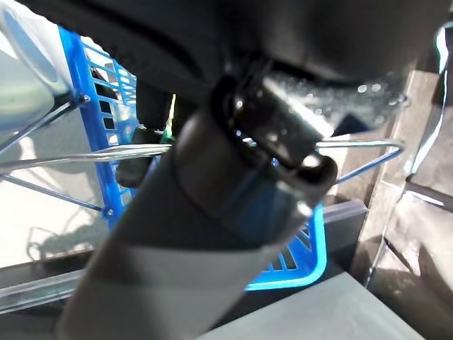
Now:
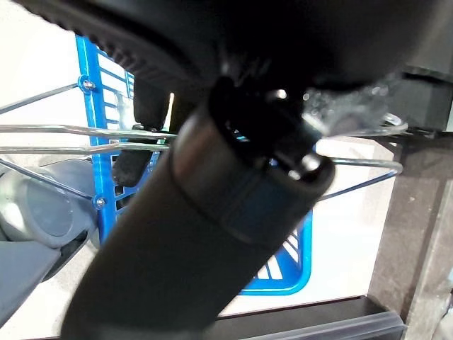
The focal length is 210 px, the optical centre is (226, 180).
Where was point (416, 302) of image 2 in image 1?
[377, 188]
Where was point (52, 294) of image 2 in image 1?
[46, 212]
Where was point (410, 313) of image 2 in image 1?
[372, 198]
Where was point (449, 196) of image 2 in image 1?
[409, 89]
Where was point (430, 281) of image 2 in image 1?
[389, 170]
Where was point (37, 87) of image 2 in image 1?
out of view
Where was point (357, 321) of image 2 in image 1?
[329, 209]
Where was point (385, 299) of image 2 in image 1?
[351, 192]
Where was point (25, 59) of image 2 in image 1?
out of view
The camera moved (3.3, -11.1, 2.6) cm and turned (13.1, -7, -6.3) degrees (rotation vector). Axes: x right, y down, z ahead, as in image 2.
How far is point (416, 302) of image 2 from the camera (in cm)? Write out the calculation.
Match in image 1: (377, 188)
Lens distortion: too large to triangulate
Depth ≈ 60.5 cm
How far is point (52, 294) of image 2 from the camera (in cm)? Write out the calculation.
Match in image 1: (46, 212)
Lens distortion: small
Without the rotation = (46, 212) rotated by (-13.1, 7, 6.3) degrees = (74, 240)
Shift in y = 240 - 294 = -54 px
Pixels from centre = 240 - 180 = 60 px
Depth = (focal length · move down - pixels from centre · move ahead) / shift = (210 · (-11.1) - 60 · 2.6) / (-54) = (-2331 - 156) / (-54) = -2487 / (-54) = 46.1 cm
